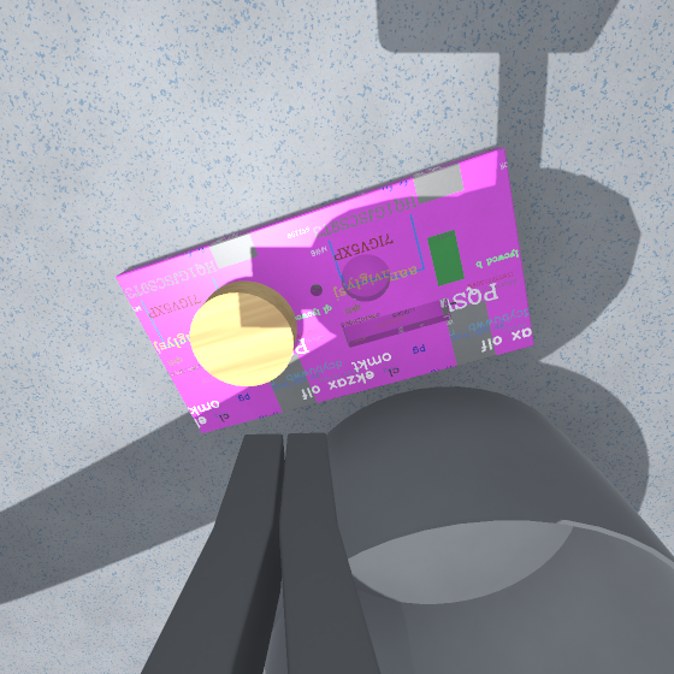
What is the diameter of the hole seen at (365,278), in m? 0.02
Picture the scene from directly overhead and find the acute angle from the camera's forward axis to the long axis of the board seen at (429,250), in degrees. 70
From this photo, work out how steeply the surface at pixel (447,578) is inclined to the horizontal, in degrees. 0
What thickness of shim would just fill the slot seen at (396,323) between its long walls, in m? 0.01
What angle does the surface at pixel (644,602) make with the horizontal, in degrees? 87
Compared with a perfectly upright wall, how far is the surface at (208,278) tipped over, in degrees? 90
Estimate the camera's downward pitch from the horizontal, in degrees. 65
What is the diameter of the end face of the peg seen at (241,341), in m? 0.04
